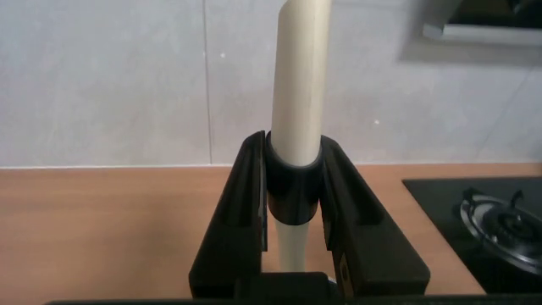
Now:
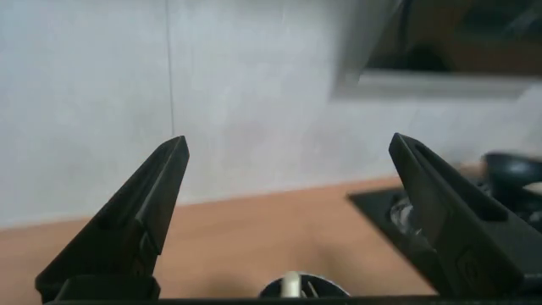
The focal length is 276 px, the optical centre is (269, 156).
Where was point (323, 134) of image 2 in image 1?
[384, 103]
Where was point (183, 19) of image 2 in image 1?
out of view
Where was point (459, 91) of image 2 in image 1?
out of view
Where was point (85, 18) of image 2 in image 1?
out of view
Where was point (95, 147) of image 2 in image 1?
[124, 97]
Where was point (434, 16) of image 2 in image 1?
out of view
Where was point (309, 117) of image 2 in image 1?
[368, 80]
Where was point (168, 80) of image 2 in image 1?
[200, 23]
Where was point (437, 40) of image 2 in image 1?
out of view
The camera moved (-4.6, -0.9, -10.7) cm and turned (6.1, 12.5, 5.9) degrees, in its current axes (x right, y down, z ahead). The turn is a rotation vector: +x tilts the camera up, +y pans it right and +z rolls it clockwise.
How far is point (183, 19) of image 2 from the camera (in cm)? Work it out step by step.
Match in image 1: out of view, so can't triangulate
Depth by eye: about 58.0 cm
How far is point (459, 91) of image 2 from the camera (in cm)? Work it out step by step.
Match in image 1: out of view, so can't triangulate
Depth by eye: about 102.8 cm
